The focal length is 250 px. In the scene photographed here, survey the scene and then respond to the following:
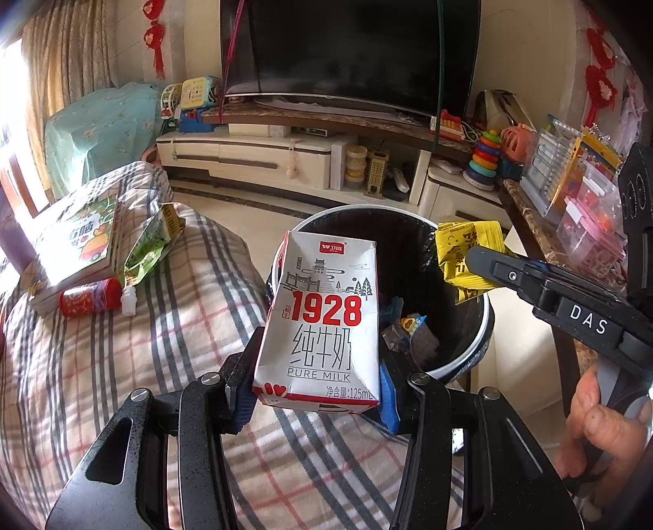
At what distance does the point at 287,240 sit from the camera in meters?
0.126

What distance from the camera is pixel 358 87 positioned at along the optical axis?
0.886 meters

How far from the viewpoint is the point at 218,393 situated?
0.233 feet

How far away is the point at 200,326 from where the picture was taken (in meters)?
0.193

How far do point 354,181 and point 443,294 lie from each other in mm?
900

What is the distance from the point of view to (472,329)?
0.188 m

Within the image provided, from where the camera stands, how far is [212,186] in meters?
1.333

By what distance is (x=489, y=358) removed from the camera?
542mm

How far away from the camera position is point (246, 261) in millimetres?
297

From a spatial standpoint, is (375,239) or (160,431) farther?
(375,239)

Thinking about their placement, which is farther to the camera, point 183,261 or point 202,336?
point 183,261

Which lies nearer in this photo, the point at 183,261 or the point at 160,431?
the point at 160,431

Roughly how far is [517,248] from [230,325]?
0.751m

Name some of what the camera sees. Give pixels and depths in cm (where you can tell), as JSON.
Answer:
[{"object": "black trash bin", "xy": [477, 359], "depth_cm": 17.0}, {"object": "red can", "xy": [89, 301]}, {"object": "small white bottle", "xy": [128, 301], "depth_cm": 19.3}, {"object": "TV stand", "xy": [285, 155], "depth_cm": 103.1}, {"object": "plaid-covered table", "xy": [122, 367], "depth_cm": 15.8}, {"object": "green wrapper", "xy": [150, 244], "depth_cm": 24.2}]

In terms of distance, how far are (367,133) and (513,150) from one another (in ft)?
1.929

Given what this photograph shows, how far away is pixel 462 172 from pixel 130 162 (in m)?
1.810

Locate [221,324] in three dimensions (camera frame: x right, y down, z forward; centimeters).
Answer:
(-7.6, 4.7, 19.5)

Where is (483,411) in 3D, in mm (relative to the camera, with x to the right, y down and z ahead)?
(52, 44, 54)
